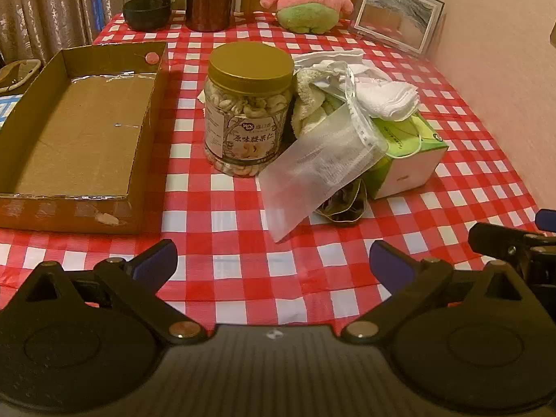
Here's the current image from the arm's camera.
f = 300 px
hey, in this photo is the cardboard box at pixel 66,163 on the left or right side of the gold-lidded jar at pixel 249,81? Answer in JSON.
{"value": "left"}
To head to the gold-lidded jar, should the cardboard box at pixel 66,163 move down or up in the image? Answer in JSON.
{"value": "up"}
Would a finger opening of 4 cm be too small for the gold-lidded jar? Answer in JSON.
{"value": true}
